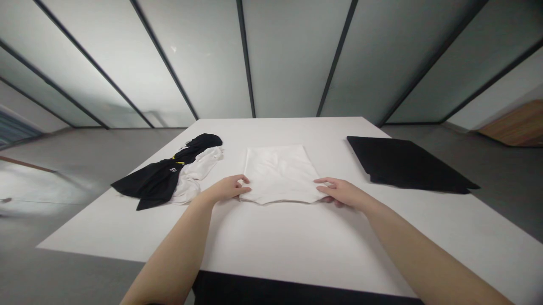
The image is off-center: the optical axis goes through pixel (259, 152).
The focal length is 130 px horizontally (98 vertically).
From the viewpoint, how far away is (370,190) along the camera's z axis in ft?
1.34

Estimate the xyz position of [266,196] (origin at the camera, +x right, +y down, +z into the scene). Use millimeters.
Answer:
(22, 185, 422)

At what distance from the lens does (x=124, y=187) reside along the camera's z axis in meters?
0.51

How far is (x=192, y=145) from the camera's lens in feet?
2.26

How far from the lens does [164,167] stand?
0.57m

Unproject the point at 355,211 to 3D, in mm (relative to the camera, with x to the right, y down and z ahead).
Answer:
(270, 220, 373)

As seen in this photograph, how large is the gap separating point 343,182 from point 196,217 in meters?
0.41

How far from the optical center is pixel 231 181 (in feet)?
1.36

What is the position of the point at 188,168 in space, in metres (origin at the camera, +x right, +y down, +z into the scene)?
(-0.298, 0.084, 0.551)

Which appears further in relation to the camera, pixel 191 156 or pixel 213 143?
pixel 213 143

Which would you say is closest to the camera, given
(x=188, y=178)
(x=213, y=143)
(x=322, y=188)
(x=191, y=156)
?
(x=322, y=188)

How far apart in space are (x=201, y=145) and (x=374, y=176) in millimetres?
752

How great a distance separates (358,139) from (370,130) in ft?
0.57

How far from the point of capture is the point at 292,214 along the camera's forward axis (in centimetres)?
38.1

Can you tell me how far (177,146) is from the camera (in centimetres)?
72.2

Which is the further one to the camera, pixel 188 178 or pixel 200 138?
pixel 200 138

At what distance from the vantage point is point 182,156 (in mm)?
624

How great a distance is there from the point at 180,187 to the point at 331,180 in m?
0.51

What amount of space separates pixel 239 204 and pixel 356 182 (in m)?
0.41

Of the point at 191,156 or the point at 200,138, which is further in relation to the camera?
the point at 200,138

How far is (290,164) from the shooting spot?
0.54 metres

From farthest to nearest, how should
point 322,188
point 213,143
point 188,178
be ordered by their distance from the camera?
point 213,143 → point 188,178 → point 322,188

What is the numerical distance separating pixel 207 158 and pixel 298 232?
48.1cm
